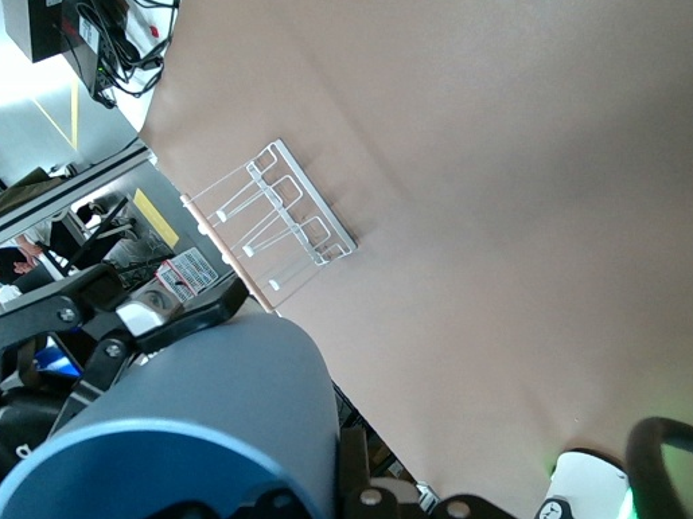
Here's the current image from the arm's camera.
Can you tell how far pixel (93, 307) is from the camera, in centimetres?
19.4
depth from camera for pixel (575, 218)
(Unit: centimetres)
55.6
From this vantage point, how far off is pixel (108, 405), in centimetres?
12.2
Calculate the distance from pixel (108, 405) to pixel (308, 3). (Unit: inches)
24.8
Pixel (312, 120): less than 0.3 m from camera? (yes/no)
No.
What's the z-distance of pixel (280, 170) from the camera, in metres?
0.883
